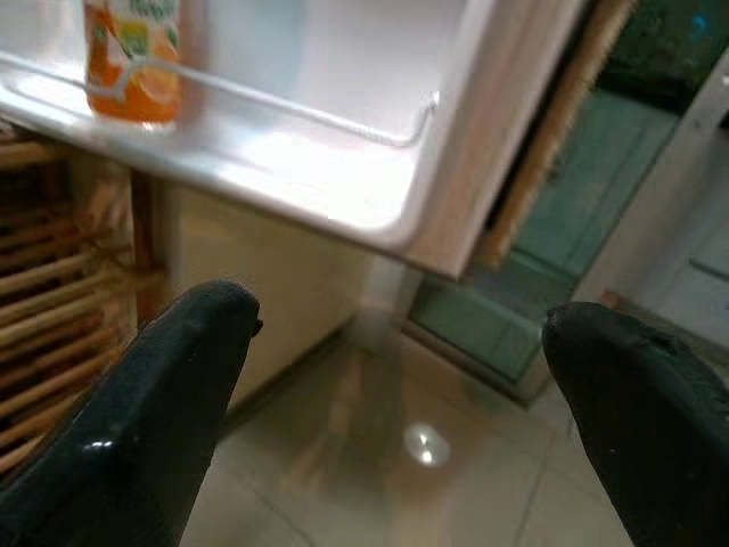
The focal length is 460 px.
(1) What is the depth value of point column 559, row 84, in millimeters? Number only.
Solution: 270
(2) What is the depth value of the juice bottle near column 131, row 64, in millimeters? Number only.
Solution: 276
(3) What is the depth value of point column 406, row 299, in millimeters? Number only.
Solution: 1141
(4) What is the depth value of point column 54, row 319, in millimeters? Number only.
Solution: 517
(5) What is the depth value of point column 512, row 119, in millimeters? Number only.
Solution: 276
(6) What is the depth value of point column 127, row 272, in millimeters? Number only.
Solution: 610
